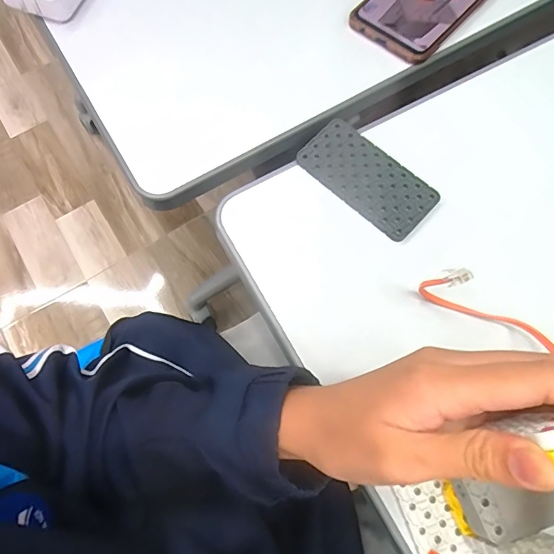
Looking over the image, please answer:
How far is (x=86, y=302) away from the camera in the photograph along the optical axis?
930 mm

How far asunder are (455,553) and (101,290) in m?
0.83

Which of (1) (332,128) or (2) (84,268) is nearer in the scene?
(1) (332,128)

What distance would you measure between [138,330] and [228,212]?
0.17 metres

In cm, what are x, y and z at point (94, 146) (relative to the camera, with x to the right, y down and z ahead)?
(-42.9, -30.5, 99.8)

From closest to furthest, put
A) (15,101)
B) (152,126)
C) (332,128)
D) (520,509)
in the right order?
(520,509) < (332,128) < (152,126) < (15,101)

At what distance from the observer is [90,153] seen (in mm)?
986

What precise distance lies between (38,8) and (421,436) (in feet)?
1.40

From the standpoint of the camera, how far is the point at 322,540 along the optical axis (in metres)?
0.38

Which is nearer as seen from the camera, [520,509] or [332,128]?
[520,509]

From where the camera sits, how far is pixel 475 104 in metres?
0.41

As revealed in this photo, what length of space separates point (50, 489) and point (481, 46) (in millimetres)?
474

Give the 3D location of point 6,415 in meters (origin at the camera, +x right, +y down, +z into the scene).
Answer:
(-0.170, 0.086, 0.269)

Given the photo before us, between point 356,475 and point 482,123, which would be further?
point 482,123

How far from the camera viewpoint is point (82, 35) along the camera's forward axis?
1.271ft

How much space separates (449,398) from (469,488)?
0.09 m

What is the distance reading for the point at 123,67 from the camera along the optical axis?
1.461 ft

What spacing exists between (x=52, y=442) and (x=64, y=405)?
0.098 feet

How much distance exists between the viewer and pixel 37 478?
0.27 metres

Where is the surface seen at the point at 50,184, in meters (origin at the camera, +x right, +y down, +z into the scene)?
(-0.521, -0.213, 0.973)

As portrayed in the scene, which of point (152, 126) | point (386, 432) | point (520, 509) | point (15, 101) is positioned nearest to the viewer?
point (386, 432)

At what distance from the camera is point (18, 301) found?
915mm

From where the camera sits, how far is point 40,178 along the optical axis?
0.97 meters
